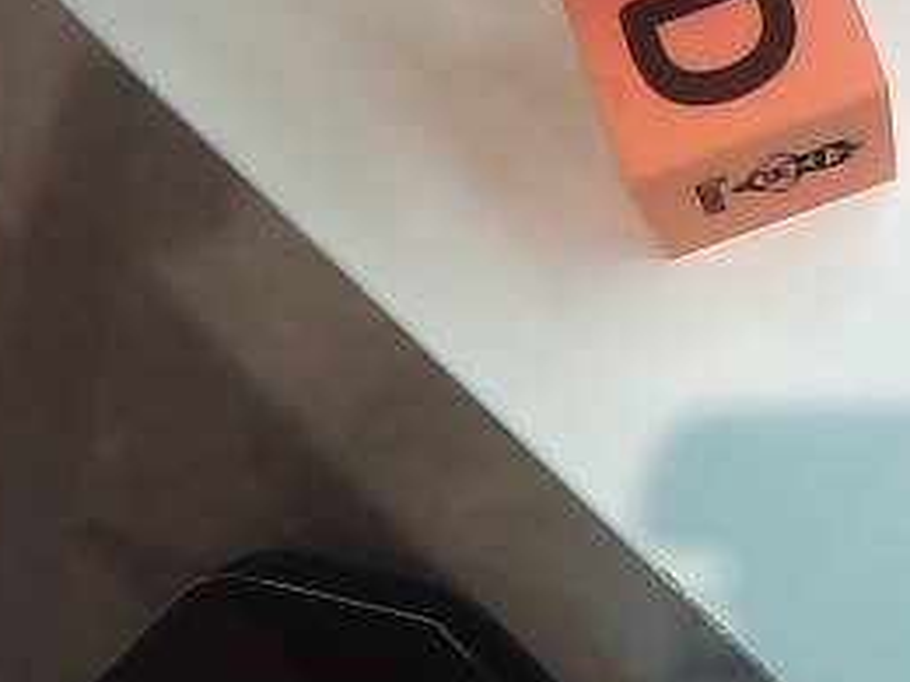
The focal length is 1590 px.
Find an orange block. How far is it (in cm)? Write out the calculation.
Pixel: (712, 5)
Edges: (601, 105), (857, 11)
Size in the image = √((857 - 601)² + (105 - 11)²) = 273 px
True size ≈ 4.9 cm
Depth = focal length · true size / size in the image = 1590 · 4.9 / 273 = 28.5 cm
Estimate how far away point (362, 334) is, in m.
1.164
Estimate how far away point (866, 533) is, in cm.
31.6
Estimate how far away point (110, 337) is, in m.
1.195
